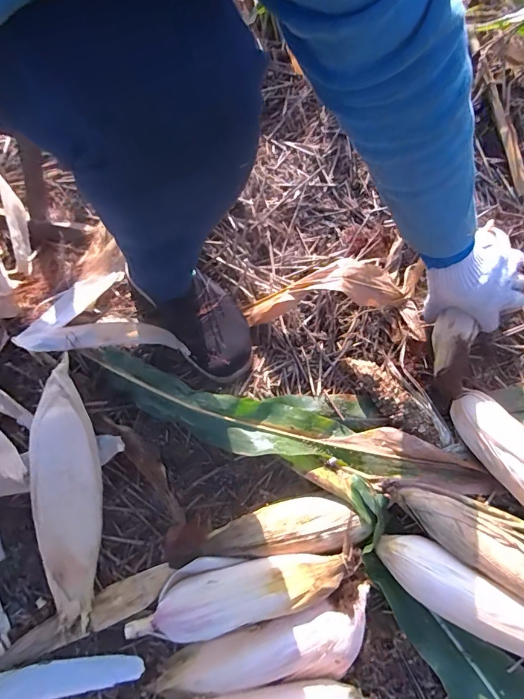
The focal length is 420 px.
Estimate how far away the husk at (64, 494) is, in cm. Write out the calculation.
Edges: (66, 354), (64, 634)
Actual size ~ 33.2 cm
Size in pixels = sqrt((66 - 64)**2 + (634 - 354)**2) = 280 px
Distance = focal length * actual size / size in pixels = 420 * 33.2 / 280 = 49.8 cm
